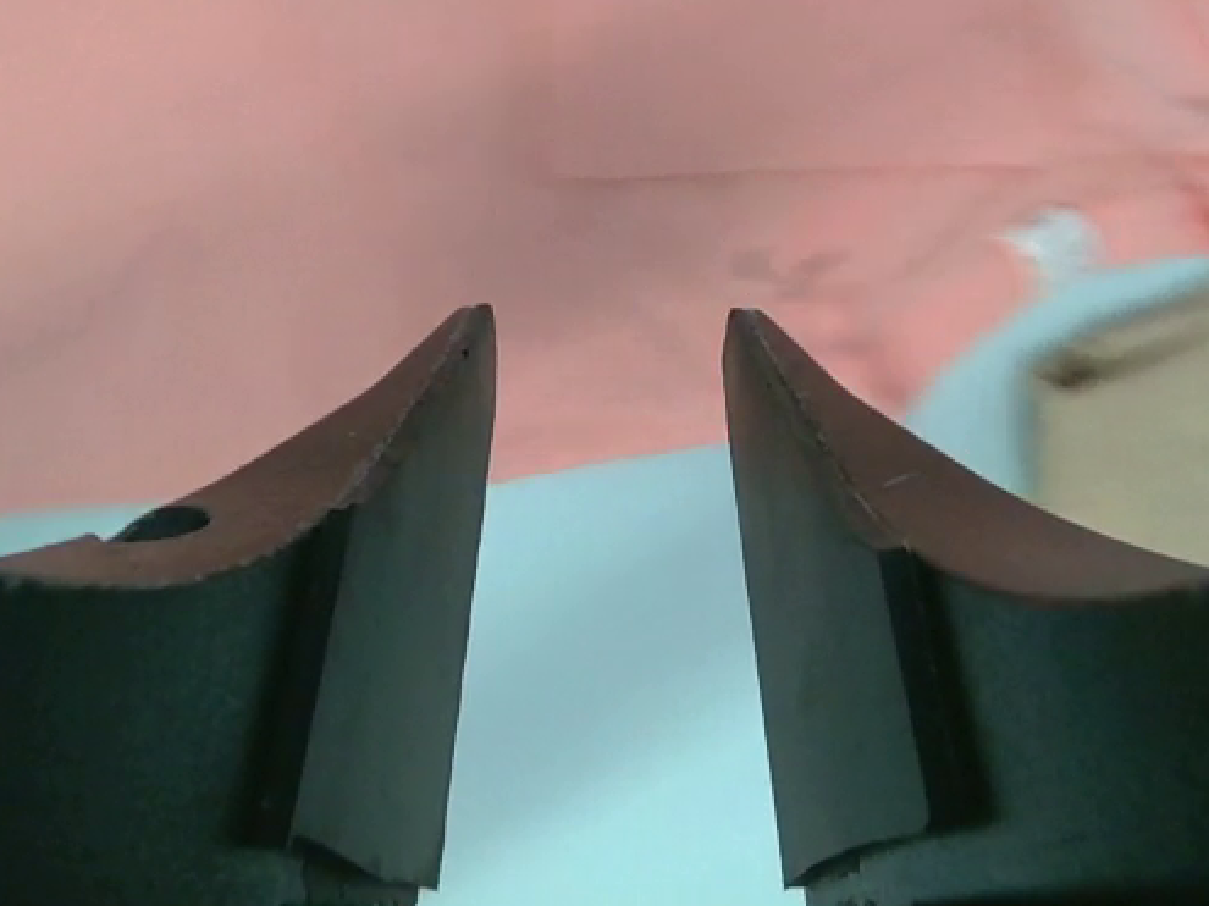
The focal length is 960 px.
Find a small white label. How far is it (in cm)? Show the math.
Location: (1058, 240)
Edge pixels: (1031, 261), (1093, 225)
Apparent size = sqrt((1093 - 1031)^2 + (261 - 225)^2) = 72 px
Actual size: about 2.6 cm
Depth = focal length * actual size / apparent size = 960 * 2.6 / 72 = 34.7 cm
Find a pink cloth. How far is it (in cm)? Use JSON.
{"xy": [233, 62], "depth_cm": 26.1}
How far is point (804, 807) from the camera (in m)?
0.10
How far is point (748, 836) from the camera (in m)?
0.35
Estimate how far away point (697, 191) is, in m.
0.30
